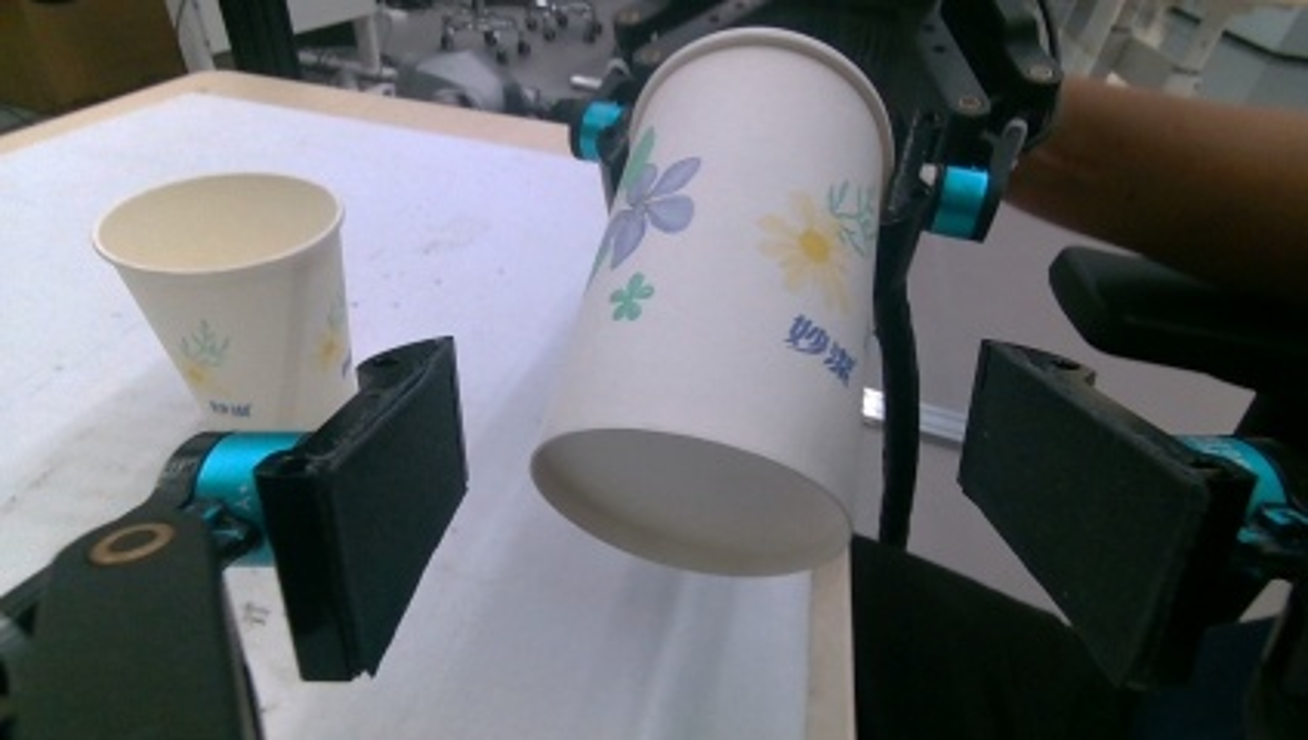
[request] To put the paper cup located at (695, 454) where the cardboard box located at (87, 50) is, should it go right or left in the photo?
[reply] left
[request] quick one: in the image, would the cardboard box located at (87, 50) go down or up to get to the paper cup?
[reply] down
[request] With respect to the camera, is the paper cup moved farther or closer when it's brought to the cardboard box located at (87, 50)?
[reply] farther
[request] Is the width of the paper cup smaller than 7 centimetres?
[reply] Yes.
